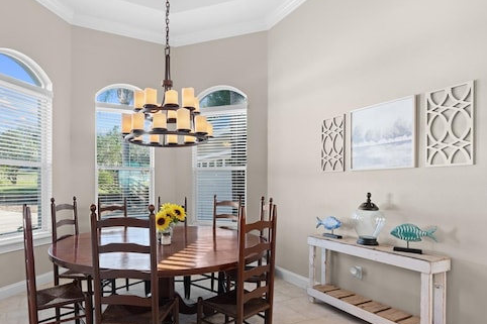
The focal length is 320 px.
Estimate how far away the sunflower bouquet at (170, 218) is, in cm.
263.5
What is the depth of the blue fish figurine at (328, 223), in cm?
328.1
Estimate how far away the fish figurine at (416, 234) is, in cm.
250.6
